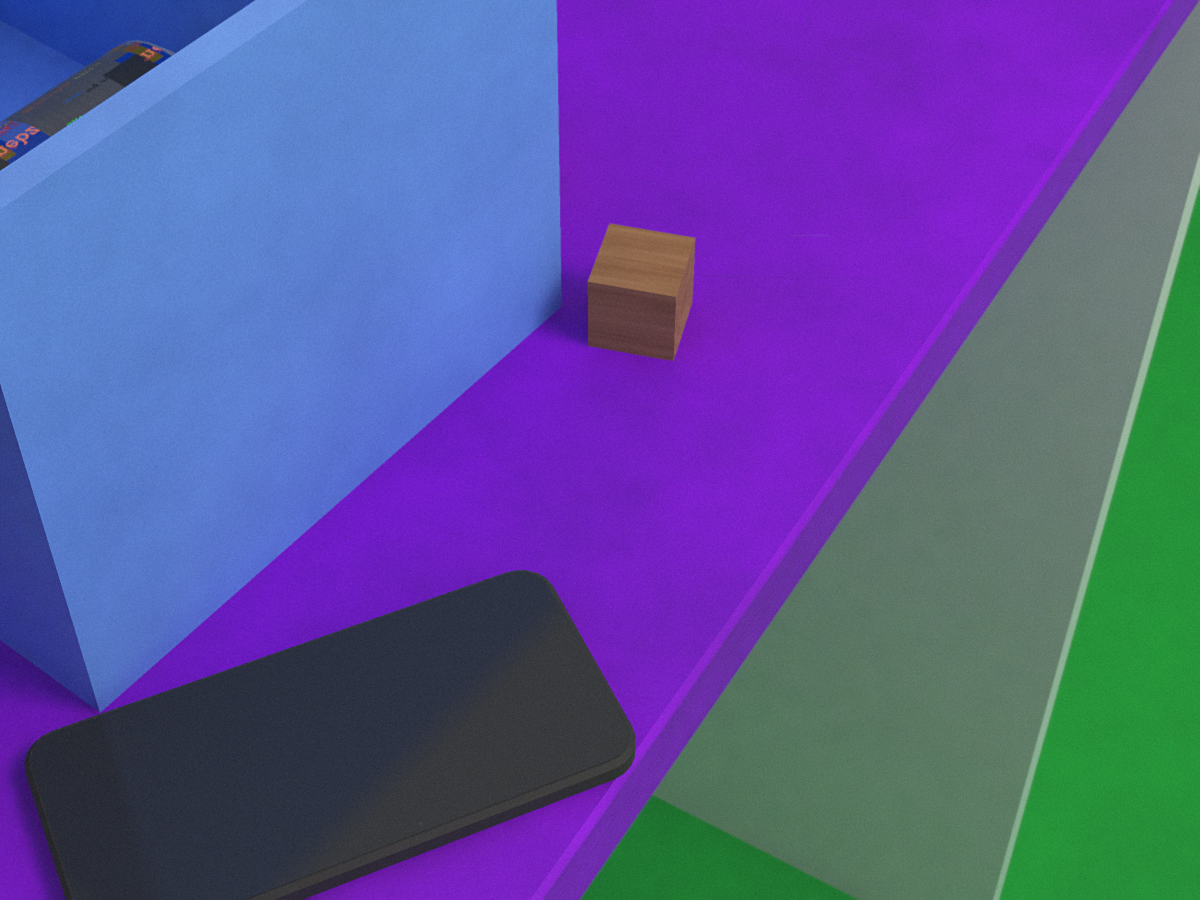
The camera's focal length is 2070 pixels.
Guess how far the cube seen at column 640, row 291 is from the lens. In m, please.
0.629 m

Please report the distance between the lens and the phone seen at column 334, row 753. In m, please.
0.539 m

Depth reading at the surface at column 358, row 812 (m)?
0.527 m

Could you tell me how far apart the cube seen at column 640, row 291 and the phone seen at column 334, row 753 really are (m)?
0.176 m

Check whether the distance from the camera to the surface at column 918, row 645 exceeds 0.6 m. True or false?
true

